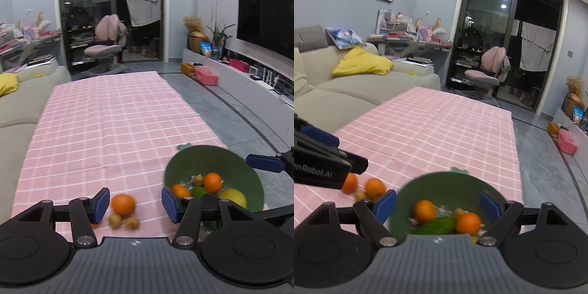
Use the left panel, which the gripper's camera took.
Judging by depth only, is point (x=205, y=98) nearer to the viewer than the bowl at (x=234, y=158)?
No
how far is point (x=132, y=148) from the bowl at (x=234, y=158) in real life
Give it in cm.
25.9 centimetres
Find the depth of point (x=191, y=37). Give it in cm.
209.2 centimetres
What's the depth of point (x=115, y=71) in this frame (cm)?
207.9 centimetres
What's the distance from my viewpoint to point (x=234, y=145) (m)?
1.087 metres
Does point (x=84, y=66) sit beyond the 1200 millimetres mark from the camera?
Yes
